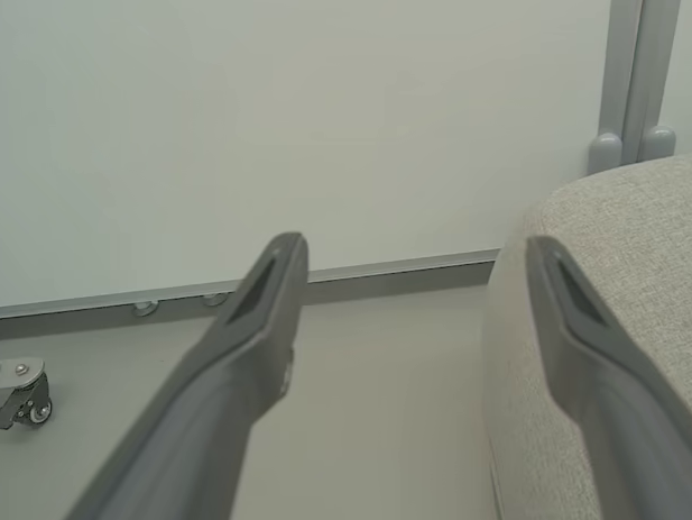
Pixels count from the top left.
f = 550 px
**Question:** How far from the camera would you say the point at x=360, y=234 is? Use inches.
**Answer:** 28.4

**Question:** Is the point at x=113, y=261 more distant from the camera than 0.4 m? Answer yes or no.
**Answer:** yes

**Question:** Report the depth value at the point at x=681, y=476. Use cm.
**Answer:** 6.2

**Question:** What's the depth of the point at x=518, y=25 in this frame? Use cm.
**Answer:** 54.8

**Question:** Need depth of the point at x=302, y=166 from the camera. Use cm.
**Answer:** 66.1

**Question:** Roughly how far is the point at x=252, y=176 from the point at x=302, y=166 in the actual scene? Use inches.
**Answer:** 2.4

